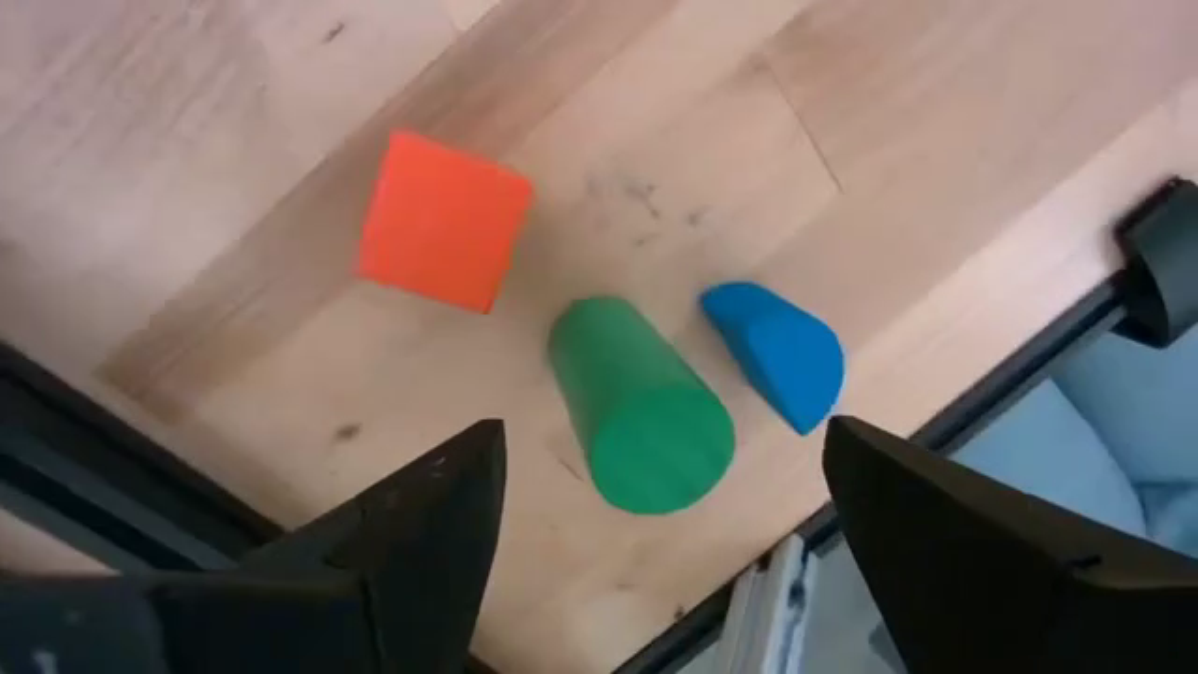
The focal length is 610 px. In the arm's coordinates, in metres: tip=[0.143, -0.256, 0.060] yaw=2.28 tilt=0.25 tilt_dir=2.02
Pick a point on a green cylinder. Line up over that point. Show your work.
Green cylinder: pixel (639, 405)
Spot straight below the gripper: (642, 418)
Error right in the image ~ 0.000 m
Error up in the image ~ 0.003 m
Image right, in the arm's axes = (cos(yaw), sin(yaw)) = (cos(2.28), sin(2.28)) = (-0.651, 0.759)
Image up, in the arm's axes = (-sin(yaw), cos(yaw)) = (-0.759, -0.651)
Move = error right * image right + error up * image up = 0.000 * (-0.651, 0.759) + 0.003 * (-0.759, -0.651) = (-0.002, -0.002) m
Target = tip + move = (0.143, -0.256) + (-0.002, -0.002) = (0.141, -0.258) m
Length of the move = sqrt((-0.002)**2 + (-0.002)**2) = 0.003 m
Lined up before moving (within 0.02 m)? 0.003 < 0.02, so yes
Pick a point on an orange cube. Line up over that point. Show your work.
Orange cube: pixel (444, 221)
Spot straight below the gripper: (642, 418)
Error right in the image ~ -0.033 m
Error up in the image ~ 0.035 m
Image right, in the arm's axes = (cos(yaw), sin(yaw)) = (cos(2.28), sin(2.28)) = (-0.651, 0.759)
Image up, in the arm's axes = (-sin(yaw), cos(yaw)) = (-0.759, -0.651)
Move = error right * image right + error up * image up = -0.033 * (-0.651, 0.759) + 0.035 * (-0.759, -0.651) = (-0.005, -0.048) m
Target = tip + move = (0.143, -0.256) + (-0.005, -0.048) = (0.138, -0.304) m
Length of the move = sqrt((-0.005)**2 + (-0.048)**2) = 0.048 m
Lined up before moving (within 0.02 m)? 0.048 >= 0.02, so no
